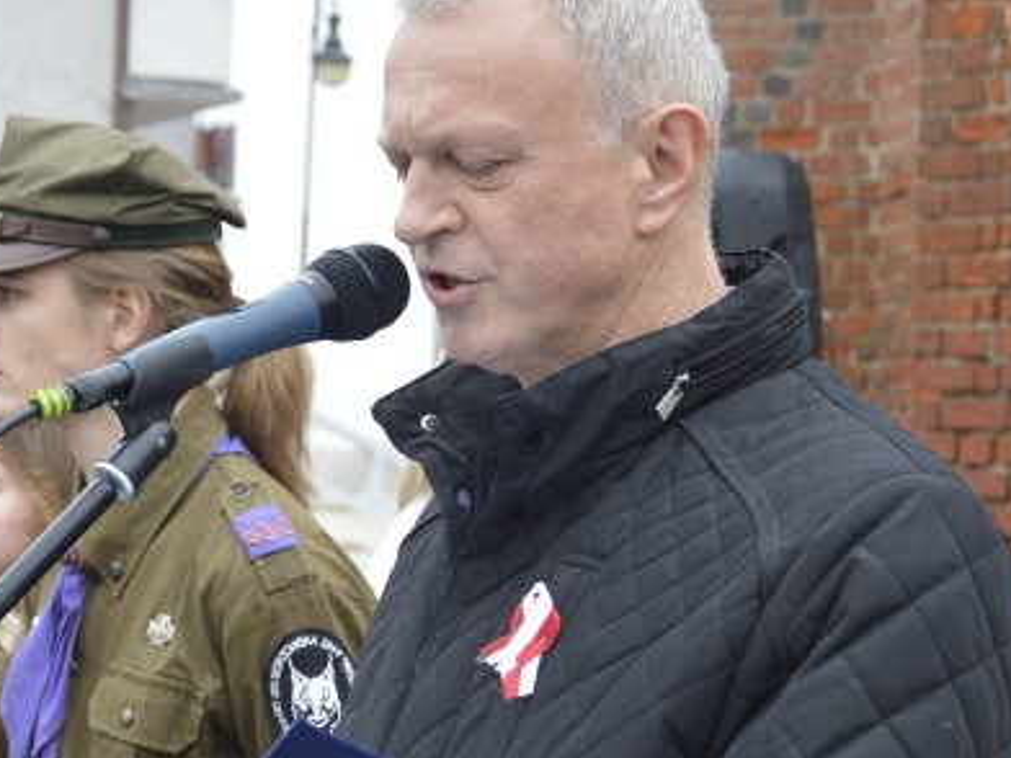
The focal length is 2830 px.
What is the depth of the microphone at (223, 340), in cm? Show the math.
Edge pixels: (44, 421), (395, 251)
Actual size parallel to the image plane ≈ 35.1 cm
Apparent size = √((395 − 44)² + (421 − 251)²) = 390 px
Depth = focal length × actual size / apparent size = 2830 × 35.1 / 390 = 254.7 cm
